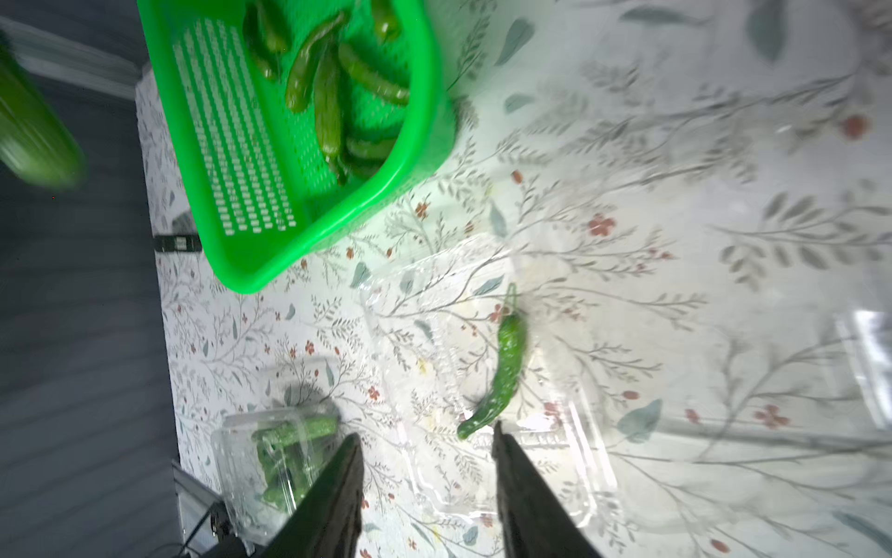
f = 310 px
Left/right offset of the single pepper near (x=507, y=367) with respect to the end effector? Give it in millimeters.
right by 52
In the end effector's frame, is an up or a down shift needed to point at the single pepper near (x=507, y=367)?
down
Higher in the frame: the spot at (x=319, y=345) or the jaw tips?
the spot at (x=319, y=345)
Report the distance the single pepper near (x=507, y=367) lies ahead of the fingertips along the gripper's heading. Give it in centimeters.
11.0
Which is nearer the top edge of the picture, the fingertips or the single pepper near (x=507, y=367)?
the single pepper near (x=507, y=367)
